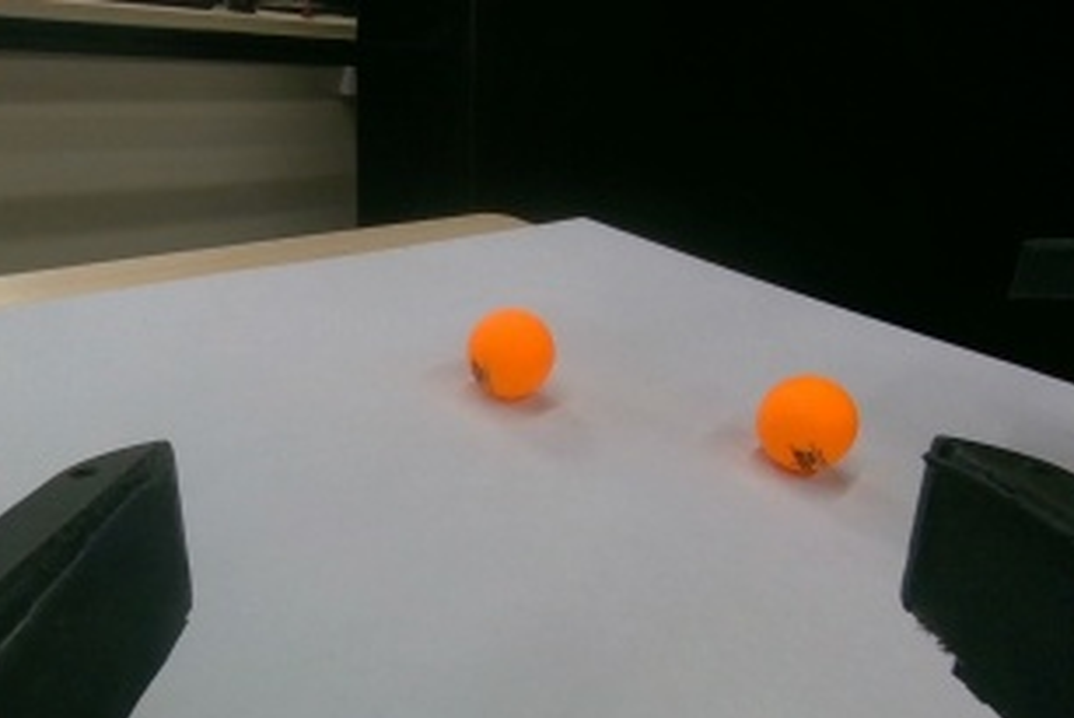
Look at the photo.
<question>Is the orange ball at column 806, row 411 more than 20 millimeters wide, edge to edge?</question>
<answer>Yes.</answer>
